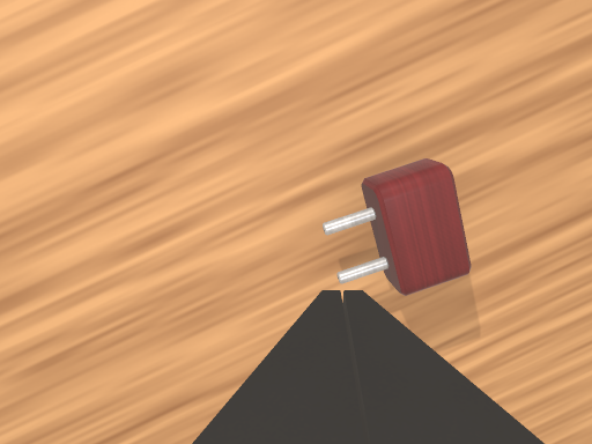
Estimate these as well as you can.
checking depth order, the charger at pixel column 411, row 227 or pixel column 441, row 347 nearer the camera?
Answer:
the charger at pixel column 411, row 227
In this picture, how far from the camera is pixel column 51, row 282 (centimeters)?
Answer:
15.9cm
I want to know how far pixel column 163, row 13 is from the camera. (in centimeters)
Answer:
14.1cm
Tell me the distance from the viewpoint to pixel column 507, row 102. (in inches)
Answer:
6.5in
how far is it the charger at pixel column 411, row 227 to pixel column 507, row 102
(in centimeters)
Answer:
6.1cm
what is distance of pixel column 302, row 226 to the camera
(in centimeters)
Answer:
16.6cm
